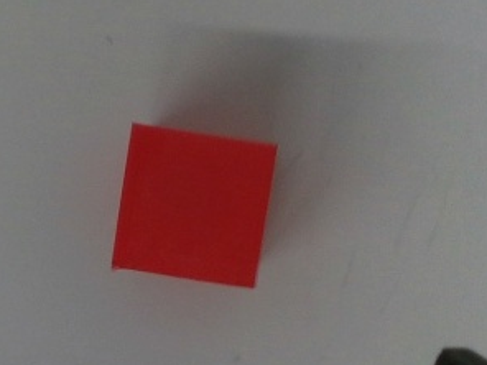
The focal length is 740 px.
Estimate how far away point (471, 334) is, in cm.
29.4
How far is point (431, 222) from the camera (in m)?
0.292
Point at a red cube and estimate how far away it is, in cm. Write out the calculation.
Position in the image: (190, 206)
Opposite edges: (120, 195), (266, 216)
Apparent size = sqrt((266 - 120)**2 + (216 - 195)**2) = 148 px
Actual size ~ 5.0 cm
Depth = focal length * actual size / apparent size = 740 * 5.0 / 148 = 25.0 cm
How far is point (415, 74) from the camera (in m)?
0.289
